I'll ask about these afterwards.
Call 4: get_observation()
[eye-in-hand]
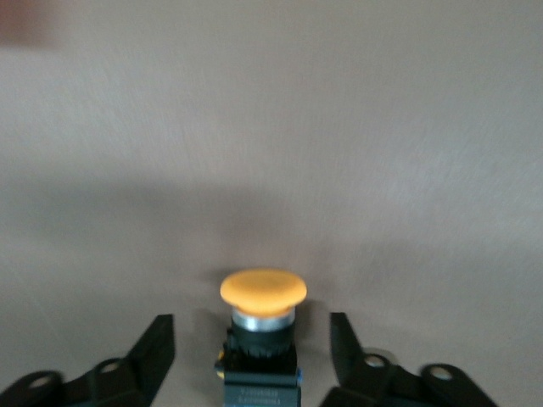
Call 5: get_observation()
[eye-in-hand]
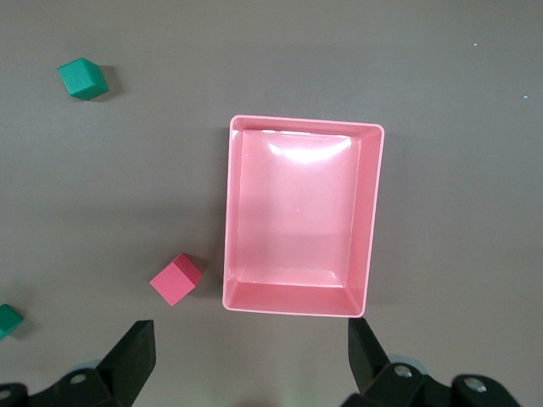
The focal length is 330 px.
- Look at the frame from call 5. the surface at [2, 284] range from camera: 65.3 cm
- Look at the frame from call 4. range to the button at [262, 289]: 14.4 cm
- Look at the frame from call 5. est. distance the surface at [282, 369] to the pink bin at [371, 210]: 38.5 cm
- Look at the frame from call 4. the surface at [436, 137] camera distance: 16.0 cm
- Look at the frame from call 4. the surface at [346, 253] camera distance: 16.4 cm
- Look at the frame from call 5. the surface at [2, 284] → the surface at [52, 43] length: 47.8 cm
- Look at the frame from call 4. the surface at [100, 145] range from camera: 17.1 cm
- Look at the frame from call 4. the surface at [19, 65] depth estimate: 17.2 cm
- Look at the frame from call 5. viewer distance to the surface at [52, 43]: 58.3 cm
